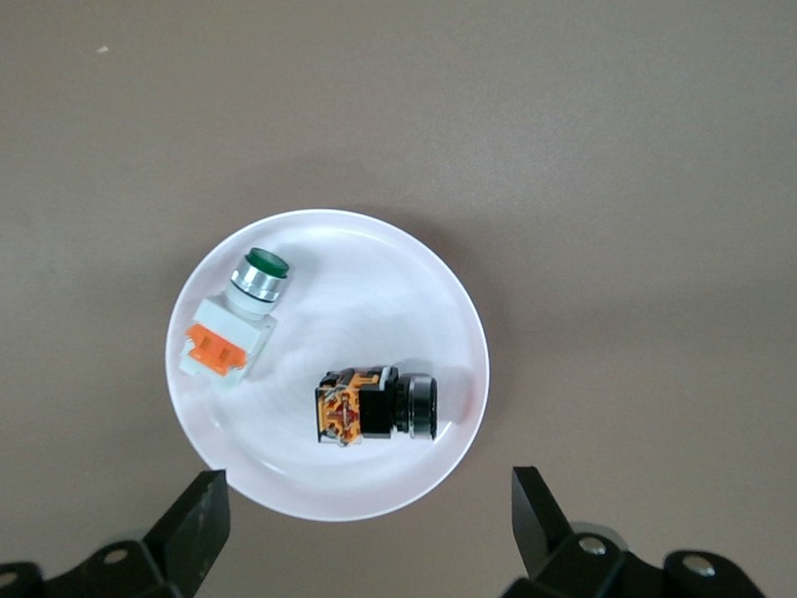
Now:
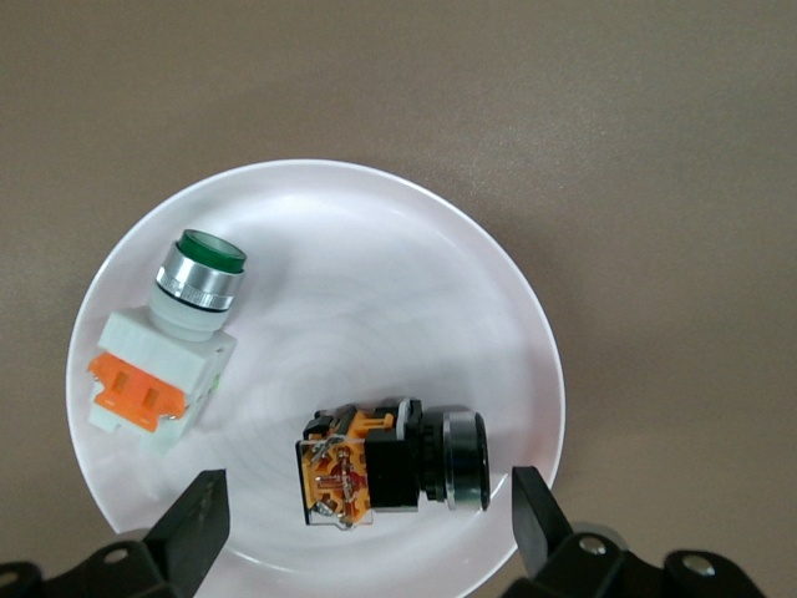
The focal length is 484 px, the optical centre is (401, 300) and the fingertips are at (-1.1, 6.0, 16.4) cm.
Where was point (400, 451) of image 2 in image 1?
[381, 397]
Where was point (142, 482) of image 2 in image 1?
[208, 412]
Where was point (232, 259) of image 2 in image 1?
[280, 269]
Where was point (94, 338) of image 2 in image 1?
[189, 313]
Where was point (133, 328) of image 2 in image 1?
[217, 309]
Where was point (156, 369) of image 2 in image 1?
[229, 336]
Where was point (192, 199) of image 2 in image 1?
[256, 229]
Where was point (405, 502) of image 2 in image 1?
[382, 431]
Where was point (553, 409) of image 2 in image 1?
[482, 379]
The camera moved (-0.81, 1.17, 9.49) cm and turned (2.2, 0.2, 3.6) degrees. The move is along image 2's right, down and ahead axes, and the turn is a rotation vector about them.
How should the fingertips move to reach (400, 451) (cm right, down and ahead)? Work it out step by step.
Same point in image 1: (381, 397)
Lens distortion: small
Corrected for the turn = (381, 397) rotated by (-2.2, -0.2, -3.6) degrees = (386, 418)
Disparity in y = 418 − 451 = -33 px
Pixels from centre = 418 − 300 = 118 px
Depth = (focal length × move down − pixels from centre × move ahead) / disparity = (484 × 1.17 − 118 × 9.49) / (-33) = (566.28 − 1119.82) / (-33) = -553.54 / (-33) = 16.8 cm
Right of the camera = (x − centre x) × depth / focal length = (400 − 401) × 16.8 / 484 = 0.0 cm
Down from the camera = (y − centre y) × depth / focal length = (451 − 300) × 16.8 / 484 = 5.2 cm
From the fingertips = (right, down, depth) − fingertips = (0.0, 5.2, 16.8) − (-1.1, 6.0, 16.4) = (1.1, -0.8, 0.4) cm
Between the fingers? yes
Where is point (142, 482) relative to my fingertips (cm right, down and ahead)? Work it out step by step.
Same point in image 1: (208, 412)
Lens distortion: small
Corrected for the turn = (208, 412) rotated by (-2.2, -0.2, -3.6) degrees = (212, 444)
Disparity in x = 212 − 142 = 70 px
Pixels from centre = 212 − 401 = -189 px
Depth = (focal length × move right − pixels from centre × move ahead) / disparity = (484 × (-0.81) − (-189) × 9.49) / 70 = (-392.04 − (-1793.61)) / 70 = 1401.57 / 70 = 20.0 cm
Right of the camera = (x − centre x) × depth / focal length = (142 − 401) × 20.0 / 484 = -10.7 cm
Down from the camera = (y − centre y) × depth / focal length = (482 − 300) × 20.0 / 484 = 7.5 cm
From the fingertips = (right, down, depth) − fingertips = (-10.7, 7.5, 20.0) − (-1.1, 6.0, 16.4) = (-9.6, 1.5, 3.6) cm
Between the fingers? no
